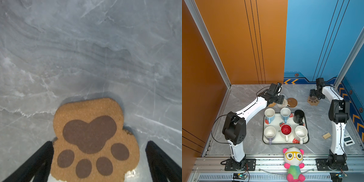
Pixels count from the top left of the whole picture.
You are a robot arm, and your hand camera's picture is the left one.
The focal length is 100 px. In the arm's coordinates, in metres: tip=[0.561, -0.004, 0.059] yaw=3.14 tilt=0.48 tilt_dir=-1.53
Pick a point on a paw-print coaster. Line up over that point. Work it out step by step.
Paw-print coaster: at (92, 138)
Spot straight below the gripper: (100, 131)
Error right in the picture ~ -0.010 m
Error up in the picture ~ -0.009 m
Picture right, in the arm's axes = (cos(yaw), sin(yaw)) = (cos(3.14), sin(3.14)) = (-1.000, 0.002)
Picture up, in the arm's axes = (-sin(yaw), cos(yaw)) = (-0.002, -1.000)
Move = error right * picture right + error up * picture up = -0.010 * (-1.000, 0.002) + (-0.009) * (-0.002, -1.000) = (0.010, 0.009) m
Target = tip + move = (0.561, -0.004) + (0.010, 0.009) = (0.571, 0.005) m
Distance to move = sqrt(0.010**2 + 0.009**2) = 0.013 m
Lined up before the move (within 0.02 m)? 0.013 < 0.02, so yes
